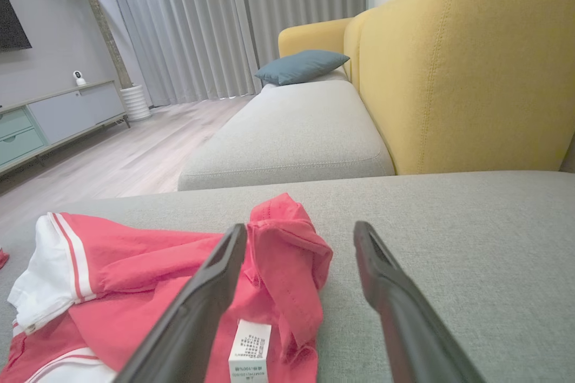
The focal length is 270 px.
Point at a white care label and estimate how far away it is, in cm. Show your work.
Pixel: (251, 341)
Opposite edges: (231, 350), (266, 353)
Span in pixels = sqrt((266 - 231)**2 + (353 - 350)**2) = 35 px
True span ~ 2.5 cm
Depth = focal length * true span / span in pixels = 270 * 2.5 / 35 = 19.3 cm
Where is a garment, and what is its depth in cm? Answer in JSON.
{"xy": [102, 281], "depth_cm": 26.6}
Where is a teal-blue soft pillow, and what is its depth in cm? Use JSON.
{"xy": [297, 68], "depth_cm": 155.4}
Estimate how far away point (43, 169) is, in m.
2.03
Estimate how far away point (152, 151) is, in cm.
203.2
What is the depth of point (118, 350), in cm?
21.1
